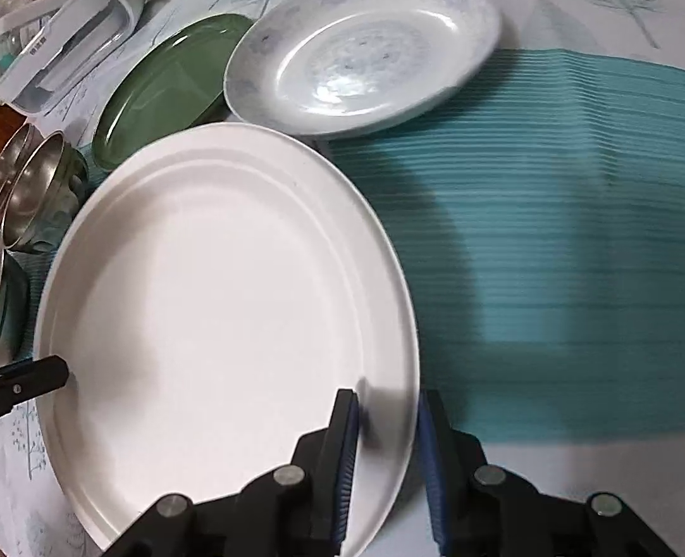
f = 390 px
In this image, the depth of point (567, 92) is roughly 180 mm.
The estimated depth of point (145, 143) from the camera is 278 mm.
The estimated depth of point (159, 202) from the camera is 186 mm.
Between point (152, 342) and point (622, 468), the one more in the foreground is point (622, 468).
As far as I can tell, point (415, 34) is 226 mm from the camera.
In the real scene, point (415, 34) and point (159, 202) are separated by 197 mm, point to point.
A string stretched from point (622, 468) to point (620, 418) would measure 23 mm.
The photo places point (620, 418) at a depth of 128 mm.
